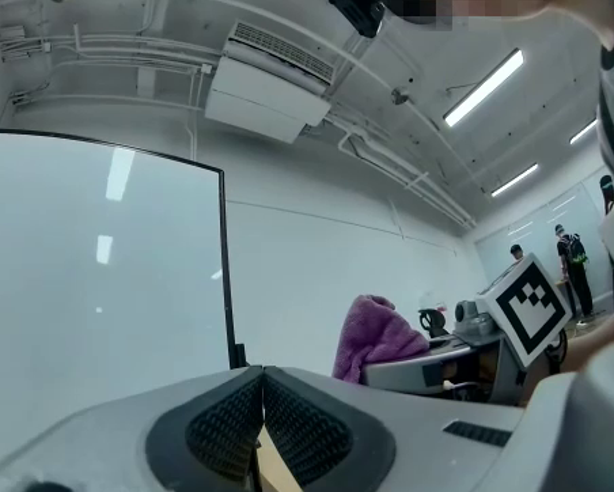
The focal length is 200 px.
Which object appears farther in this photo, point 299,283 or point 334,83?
point 334,83

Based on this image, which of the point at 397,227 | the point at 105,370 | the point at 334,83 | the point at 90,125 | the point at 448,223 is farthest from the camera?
the point at 448,223

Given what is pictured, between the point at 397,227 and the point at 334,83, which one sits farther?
the point at 397,227

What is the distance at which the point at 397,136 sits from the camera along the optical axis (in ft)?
10.432

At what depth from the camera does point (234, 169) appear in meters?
1.612

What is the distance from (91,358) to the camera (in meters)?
0.220

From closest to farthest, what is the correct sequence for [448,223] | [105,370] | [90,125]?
1. [105,370]
2. [90,125]
3. [448,223]

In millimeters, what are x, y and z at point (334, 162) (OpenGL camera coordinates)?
(372, 1052, -2590)

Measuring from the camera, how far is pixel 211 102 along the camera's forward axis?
1353 millimetres

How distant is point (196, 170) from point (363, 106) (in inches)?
109.73

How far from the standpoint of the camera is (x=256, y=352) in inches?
42.75

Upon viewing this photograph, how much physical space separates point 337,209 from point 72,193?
2.057 metres

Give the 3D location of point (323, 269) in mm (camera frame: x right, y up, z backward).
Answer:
(140, -190, -1682)

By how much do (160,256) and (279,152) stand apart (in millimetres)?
1912

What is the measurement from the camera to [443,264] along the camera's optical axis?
3404mm

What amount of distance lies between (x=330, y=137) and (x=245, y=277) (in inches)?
86.14

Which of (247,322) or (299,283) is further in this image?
(299,283)

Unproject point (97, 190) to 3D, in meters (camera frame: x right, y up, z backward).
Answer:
(-0.510, 0.156, -0.345)

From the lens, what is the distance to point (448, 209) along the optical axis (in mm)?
3643

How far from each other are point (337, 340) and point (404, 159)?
85.42 inches

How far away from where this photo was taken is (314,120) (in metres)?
1.760

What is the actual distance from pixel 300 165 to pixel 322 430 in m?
2.285

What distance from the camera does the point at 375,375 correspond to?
175 mm
